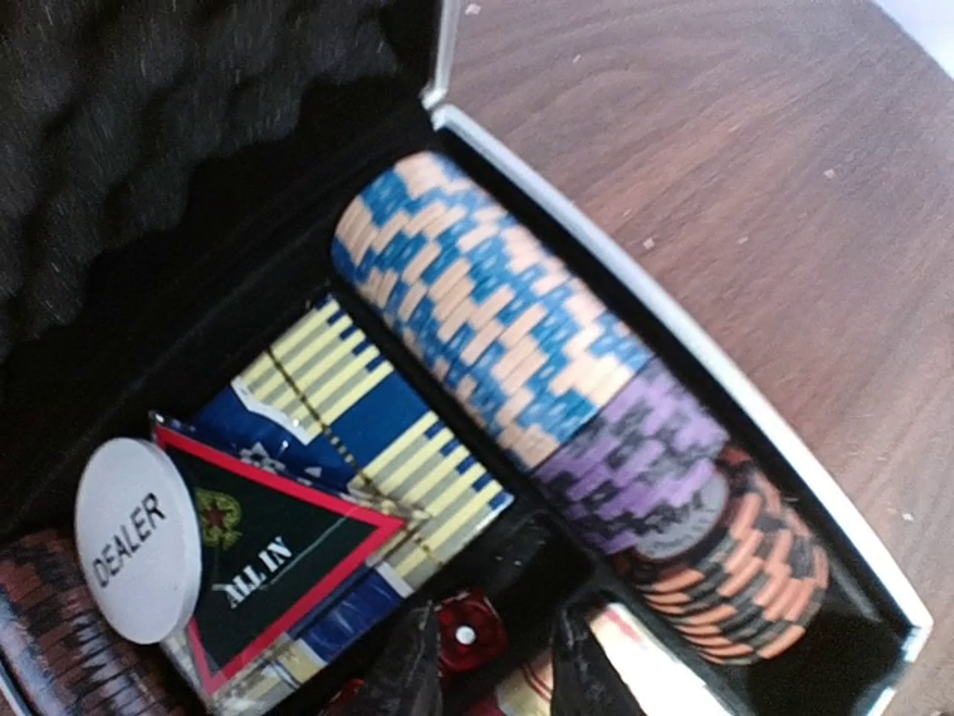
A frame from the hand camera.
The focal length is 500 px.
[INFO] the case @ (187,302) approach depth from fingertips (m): 0.03
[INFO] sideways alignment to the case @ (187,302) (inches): left by 3
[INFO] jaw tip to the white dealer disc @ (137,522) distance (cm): 8
